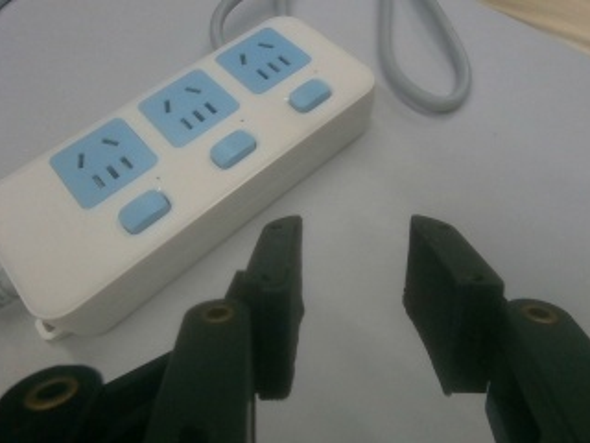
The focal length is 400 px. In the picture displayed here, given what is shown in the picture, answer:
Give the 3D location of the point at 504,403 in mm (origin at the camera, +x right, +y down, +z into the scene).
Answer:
(35, 30, 64)

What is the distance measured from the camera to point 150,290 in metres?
0.165

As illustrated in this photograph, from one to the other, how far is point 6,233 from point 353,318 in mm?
136

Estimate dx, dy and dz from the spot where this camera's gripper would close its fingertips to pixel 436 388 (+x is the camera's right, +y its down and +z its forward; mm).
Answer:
(37, 56, 35)

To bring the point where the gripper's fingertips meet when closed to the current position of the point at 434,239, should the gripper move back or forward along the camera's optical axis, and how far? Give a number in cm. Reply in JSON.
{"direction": "back", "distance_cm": 2.4}

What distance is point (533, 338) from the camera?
6.1 centimetres

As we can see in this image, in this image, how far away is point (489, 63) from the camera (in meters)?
0.218

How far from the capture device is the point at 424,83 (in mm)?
214

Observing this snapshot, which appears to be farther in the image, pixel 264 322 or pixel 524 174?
pixel 524 174

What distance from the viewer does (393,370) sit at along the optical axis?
0.151 m

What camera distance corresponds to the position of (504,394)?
0.065 m

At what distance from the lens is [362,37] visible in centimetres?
23.3

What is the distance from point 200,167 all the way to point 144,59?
0.372 feet

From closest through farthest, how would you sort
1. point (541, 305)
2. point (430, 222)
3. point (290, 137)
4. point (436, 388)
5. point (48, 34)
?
point (541, 305)
point (430, 222)
point (436, 388)
point (290, 137)
point (48, 34)

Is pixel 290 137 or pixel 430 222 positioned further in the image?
pixel 290 137

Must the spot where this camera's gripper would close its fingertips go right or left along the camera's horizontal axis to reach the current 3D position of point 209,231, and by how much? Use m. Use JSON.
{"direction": "left", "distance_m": 0.051}

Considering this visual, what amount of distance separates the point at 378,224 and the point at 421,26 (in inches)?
5.36

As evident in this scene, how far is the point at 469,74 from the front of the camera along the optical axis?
20.7 cm

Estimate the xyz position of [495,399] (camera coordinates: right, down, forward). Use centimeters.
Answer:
(3.5, 3.1, 6.8)

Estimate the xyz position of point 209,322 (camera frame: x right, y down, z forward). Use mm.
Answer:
(-14, 17, 69)

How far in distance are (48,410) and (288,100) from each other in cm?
14.7

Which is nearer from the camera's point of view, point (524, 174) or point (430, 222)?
point (430, 222)

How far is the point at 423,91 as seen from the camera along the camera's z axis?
0.664 ft

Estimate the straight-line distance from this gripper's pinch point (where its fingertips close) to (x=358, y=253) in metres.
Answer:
0.063

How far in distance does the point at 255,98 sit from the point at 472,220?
11.1 cm

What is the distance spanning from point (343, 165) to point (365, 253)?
0.047m

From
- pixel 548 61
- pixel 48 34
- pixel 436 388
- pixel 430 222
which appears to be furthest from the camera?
pixel 48 34
